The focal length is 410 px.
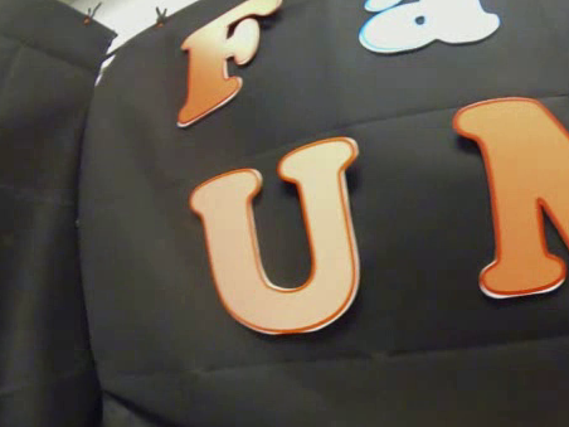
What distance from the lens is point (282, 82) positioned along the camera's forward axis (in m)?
0.737

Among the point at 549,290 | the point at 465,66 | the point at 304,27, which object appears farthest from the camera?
the point at 304,27

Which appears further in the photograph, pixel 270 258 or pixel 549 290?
pixel 270 258

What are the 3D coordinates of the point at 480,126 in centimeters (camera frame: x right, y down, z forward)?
(28.4, -16.7, 56.1)

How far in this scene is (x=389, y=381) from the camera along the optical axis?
1.926 ft

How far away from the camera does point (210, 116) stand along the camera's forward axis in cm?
79.7

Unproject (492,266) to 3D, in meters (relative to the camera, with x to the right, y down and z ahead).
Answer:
(0.303, 0.081, 0.528)

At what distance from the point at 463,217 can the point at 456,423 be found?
1.291 feet

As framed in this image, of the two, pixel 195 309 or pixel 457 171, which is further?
pixel 195 309

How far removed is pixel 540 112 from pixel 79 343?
103.0 centimetres

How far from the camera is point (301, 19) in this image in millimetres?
749

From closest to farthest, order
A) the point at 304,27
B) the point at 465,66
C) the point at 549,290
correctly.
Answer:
the point at 549,290
the point at 465,66
the point at 304,27

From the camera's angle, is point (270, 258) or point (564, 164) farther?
point (270, 258)

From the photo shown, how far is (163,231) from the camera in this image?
81.5 cm

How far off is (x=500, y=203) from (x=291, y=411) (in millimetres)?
551

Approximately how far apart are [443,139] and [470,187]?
9.8 cm

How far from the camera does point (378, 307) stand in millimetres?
606

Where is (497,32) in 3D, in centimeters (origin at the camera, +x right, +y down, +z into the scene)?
(32.5, -39.1, 58.0)

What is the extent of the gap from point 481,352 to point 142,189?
2.497 feet

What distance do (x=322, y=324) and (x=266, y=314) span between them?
109 mm

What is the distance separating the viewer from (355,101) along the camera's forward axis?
0.668 m

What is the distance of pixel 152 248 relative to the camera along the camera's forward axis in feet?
2.701

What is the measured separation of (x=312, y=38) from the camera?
72.8cm
